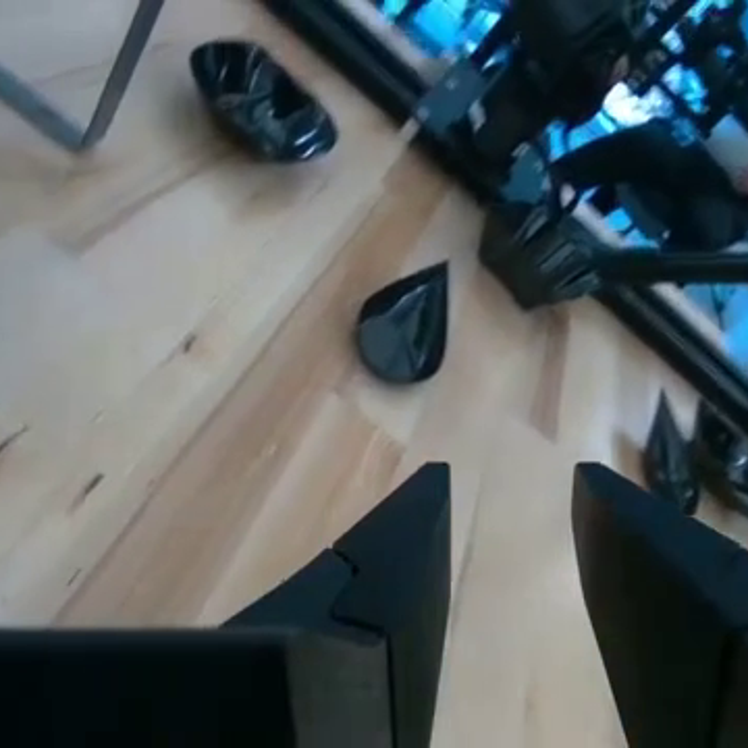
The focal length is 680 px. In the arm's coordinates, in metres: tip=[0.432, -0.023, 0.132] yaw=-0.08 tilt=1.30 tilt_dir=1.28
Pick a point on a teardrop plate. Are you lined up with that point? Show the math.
Teardrop plate: pixel (406, 329)
Going straight down, the gripper lands: below the image
Offset right in the image ≈ 0.038 m
Offset up in the image ≈ 0.207 m
Image right, in the arm's axes = (cos(yaw), sin(yaw)) = (cos(-0.08), sin(-0.08)) = (0.997, -0.080)
Image up, in the arm's axes = (-sin(yaw), cos(yaw)) = (0.080, 0.997)
Move = offset right · image right + offset up · image up = 0.038 · (0.997, -0.080) + 0.207 · (0.080, 0.997) = (0.054, 0.203) m
Goal = tip + move = (0.432, -0.023) + (0.054, 0.203) = (0.486, 0.180) m
Distance to move = √(0.054² + 0.203²) = 0.210 m
Lined up (within 0.02 m)? 0.210 ≥ 0.02, so no
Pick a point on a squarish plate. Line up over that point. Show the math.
Squarish plate: pixel (264, 102)
Going straight down, the gripper lands: below the image
Offset right in the image ≈ -0.074 m
Offset up in the image ≈ 0.313 m
Image right, in the arm's axes = (cos(yaw), sin(yaw)) = (cos(-0.08), sin(-0.08)) = (0.997, -0.080)
Image up, in the arm's axes = (-sin(yaw), cos(yaw)) = (0.080, 0.997)
Move = offset right · image right + offset up · image up = -0.074 · (0.997, -0.080) + 0.313 · (0.080, 0.997) = (-0.049, 0.318) m
Goal = tip + move = (0.432, -0.023) + (-0.049, 0.318) = (0.383, 0.295) m
Distance to move = √((-0.049)² + 0.318²) = 0.322 m
Lined up to begin with (within 0.02 m)? 0.322 ≥ 0.02, so no
